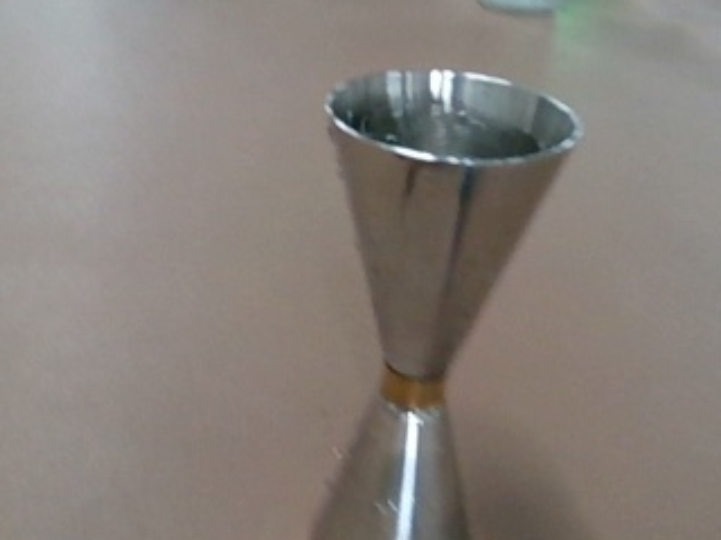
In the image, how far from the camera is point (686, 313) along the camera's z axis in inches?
12.91

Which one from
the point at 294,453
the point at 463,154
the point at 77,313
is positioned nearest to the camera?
the point at 463,154

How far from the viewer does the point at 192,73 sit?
526 mm

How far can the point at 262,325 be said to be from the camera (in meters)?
0.30

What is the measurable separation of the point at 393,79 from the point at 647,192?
283mm

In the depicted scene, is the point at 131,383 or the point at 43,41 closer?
the point at 131,383

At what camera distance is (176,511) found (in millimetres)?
221

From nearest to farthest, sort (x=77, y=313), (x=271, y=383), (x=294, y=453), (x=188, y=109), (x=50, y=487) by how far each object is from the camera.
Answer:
(x=50, y=487)
(x=294, y=453)
(x=271, y=383)
(x=77, y=313)
(x=188, y=109)

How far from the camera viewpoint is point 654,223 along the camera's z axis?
0.39 meters

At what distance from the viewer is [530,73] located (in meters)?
0.58

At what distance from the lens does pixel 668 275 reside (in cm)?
35.3

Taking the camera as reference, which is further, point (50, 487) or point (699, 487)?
point (699, 487)

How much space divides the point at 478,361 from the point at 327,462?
0.07 m

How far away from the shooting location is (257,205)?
0.38 meters

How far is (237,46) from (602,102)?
0.24 meters

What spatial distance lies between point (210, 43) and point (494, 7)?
26.9 cm

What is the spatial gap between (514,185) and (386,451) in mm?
80

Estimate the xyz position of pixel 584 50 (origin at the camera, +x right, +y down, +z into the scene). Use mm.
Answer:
(161, -159, 638)

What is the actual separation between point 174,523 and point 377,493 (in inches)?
2.08

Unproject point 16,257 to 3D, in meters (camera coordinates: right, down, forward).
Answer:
(-0.130, -0.005, 0.323)

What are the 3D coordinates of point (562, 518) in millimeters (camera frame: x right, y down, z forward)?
(52, 65, 232)

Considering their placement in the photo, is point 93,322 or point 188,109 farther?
point 188,109

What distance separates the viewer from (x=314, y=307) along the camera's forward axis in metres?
0.31
